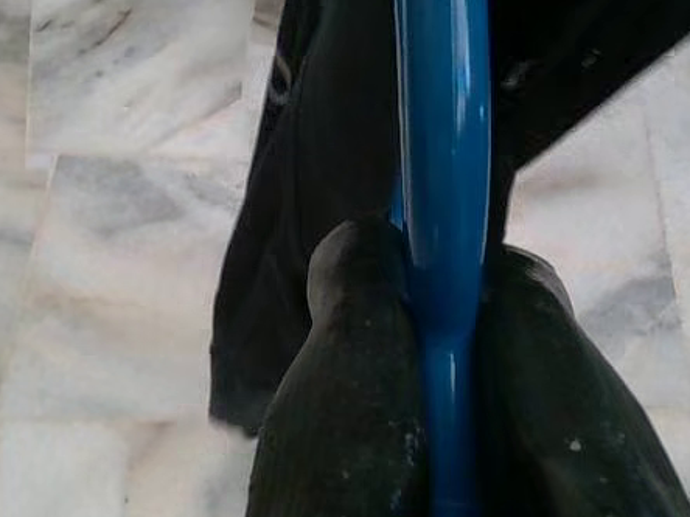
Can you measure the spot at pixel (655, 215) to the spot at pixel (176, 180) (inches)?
roughly 27.3 in
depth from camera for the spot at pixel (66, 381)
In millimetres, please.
roughly 775 mm
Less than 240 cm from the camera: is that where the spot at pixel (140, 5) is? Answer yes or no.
yes
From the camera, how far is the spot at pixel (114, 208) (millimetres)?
roughly 862 mm
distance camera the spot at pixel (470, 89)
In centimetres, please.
roughly 7.1 cm
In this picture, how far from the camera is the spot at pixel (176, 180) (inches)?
roughly 34.7 in
